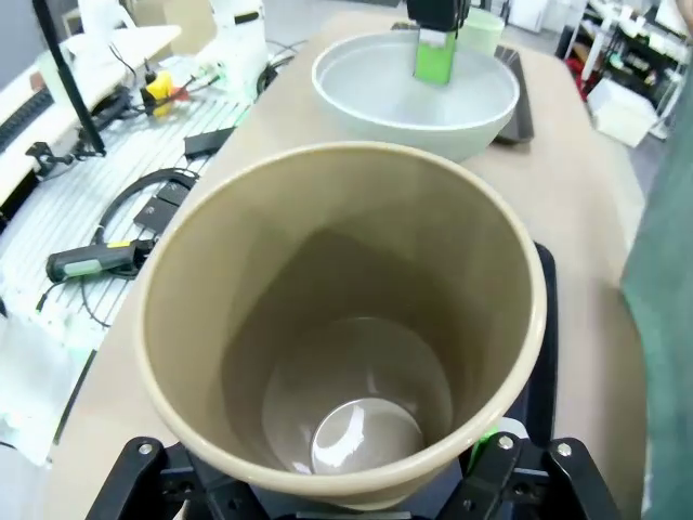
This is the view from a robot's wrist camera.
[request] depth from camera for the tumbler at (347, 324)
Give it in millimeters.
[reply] Around 154 millimeters.
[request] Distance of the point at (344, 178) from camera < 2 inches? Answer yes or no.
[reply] no
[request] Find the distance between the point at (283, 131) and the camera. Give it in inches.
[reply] I'd say 21.4 inches.
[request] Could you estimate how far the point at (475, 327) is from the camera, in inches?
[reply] The camera is 4.6 inches from the point at (475, 327).
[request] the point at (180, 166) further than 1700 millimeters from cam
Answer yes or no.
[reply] no
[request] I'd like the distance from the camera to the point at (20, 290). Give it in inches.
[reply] Around 21.0 inches.
